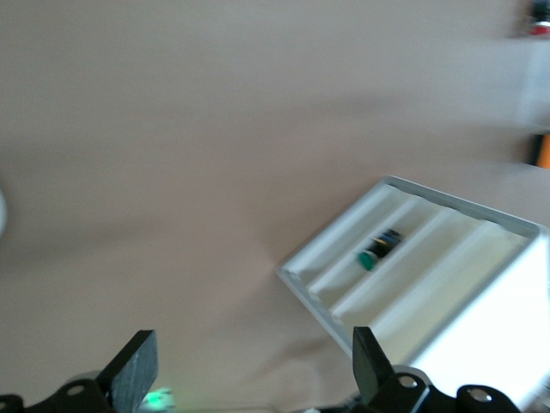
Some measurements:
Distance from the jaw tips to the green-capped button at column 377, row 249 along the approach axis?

Around 39 centimetres to go.

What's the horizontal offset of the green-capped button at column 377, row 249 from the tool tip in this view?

About 18 centimetres right.

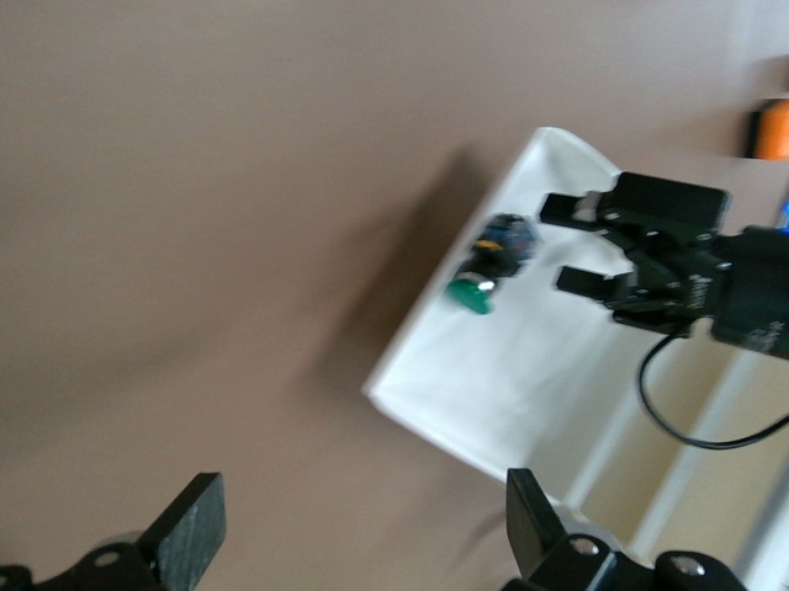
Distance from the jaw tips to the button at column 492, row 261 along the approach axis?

Around 21 centimetres to go.

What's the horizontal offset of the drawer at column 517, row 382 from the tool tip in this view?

About 13 centimetres right.

